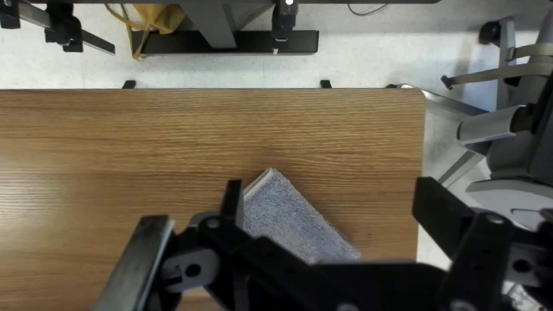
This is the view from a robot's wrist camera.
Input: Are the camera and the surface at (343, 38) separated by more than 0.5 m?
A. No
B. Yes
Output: B
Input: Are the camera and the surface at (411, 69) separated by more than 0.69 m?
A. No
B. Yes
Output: B
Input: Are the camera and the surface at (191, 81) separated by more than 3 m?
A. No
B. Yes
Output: A
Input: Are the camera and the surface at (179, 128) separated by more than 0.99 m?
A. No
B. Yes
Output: A
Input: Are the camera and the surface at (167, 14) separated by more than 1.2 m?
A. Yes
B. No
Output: B
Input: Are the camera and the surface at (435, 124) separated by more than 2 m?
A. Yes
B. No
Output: B
